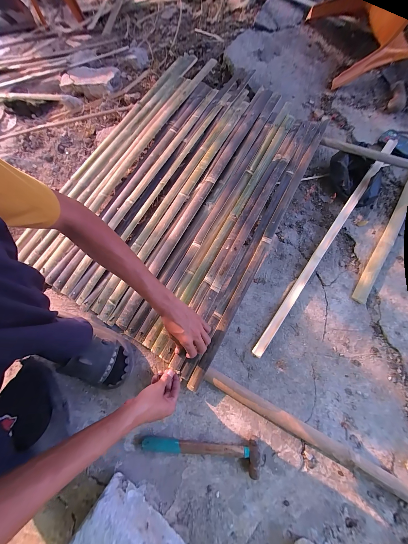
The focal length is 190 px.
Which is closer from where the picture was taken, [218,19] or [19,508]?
[19,508]

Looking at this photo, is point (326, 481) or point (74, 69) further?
point (74, 69)

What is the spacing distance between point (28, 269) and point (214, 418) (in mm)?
515

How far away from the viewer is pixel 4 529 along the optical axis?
0.23 meters

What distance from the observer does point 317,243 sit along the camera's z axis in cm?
61.0

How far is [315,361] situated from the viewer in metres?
0.52

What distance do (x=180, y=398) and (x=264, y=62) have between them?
126.3cm

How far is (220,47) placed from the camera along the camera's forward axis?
838 millimetres

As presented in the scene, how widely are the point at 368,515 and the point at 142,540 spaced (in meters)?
0.51

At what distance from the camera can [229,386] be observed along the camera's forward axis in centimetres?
48.7

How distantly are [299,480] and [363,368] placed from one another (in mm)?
321

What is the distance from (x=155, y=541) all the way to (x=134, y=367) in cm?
32.0

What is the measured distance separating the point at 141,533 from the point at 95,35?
2115mm

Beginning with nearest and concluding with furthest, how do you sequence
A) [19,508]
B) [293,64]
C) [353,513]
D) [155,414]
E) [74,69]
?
[19,508]
[155,414]
[353,513]
[293,64]
[74,69]

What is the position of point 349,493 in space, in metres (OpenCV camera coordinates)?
(0.351, 0.533, 0.455)

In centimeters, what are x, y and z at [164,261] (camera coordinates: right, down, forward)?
(-11.5, -3.2, 54.8)

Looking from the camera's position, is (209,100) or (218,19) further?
(218,19)

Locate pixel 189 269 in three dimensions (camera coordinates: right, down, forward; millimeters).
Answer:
(-42, -8, 546)

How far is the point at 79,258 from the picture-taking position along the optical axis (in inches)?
22.51

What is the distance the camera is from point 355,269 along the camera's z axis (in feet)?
1.95

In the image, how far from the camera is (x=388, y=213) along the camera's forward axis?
2.125 ft

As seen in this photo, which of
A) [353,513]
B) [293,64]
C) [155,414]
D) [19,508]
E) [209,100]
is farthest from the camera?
[293,64]

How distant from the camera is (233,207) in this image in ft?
1.93
